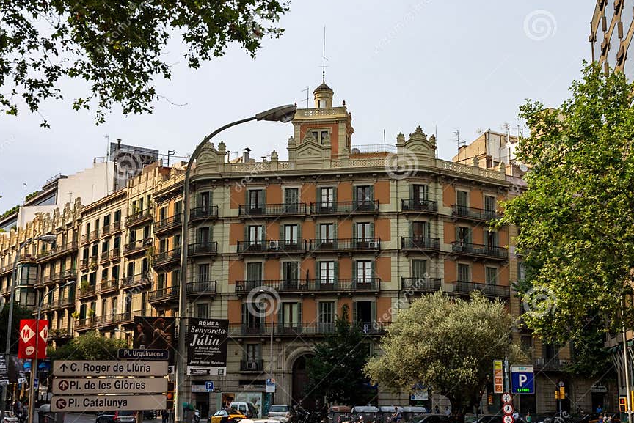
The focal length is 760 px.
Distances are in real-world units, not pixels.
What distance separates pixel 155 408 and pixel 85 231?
231 ft

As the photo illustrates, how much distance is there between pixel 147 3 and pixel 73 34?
1.43m

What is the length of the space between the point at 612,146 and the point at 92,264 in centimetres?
6173

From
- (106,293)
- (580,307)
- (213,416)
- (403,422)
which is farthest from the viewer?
(106,293)

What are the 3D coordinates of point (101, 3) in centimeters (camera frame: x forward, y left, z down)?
(1240, 349, -337)

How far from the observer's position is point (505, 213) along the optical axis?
28659 millimetres

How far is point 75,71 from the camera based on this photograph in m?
13.3

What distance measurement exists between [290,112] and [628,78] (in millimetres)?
29795

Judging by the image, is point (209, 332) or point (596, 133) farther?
point (596, 133)

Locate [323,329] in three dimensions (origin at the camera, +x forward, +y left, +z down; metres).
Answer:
(56.66, -0.47, 8.85)

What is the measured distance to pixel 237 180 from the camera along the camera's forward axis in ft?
198

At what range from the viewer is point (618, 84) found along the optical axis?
26.4 metres

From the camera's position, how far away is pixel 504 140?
76.4 meters

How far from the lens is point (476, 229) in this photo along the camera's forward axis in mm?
60113

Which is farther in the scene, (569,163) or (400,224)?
(400,224)

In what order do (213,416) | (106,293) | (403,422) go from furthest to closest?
1. (106,293)
2. (213,416)
3. (403,422)

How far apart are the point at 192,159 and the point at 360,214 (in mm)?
39141

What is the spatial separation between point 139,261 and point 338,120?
897 inches

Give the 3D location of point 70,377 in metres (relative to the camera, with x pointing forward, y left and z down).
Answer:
(12.67, 4.10, 2.76)

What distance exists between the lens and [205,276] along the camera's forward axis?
5990cm

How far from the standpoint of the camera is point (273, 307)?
57.6m

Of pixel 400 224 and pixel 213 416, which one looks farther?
pixel 400 224

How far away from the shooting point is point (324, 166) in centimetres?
5928
